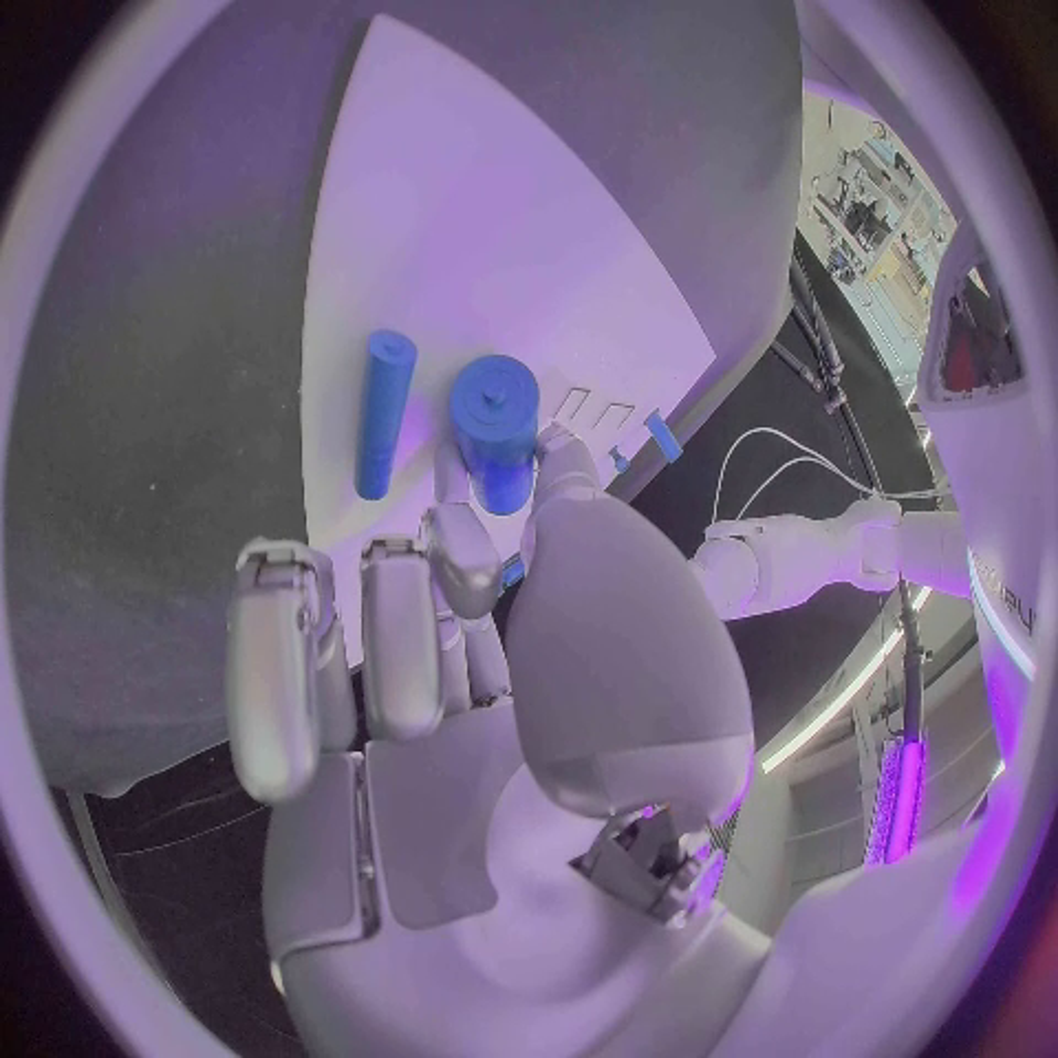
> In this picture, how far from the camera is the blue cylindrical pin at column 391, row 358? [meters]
0.069m
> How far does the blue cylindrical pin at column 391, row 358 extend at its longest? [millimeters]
48mm
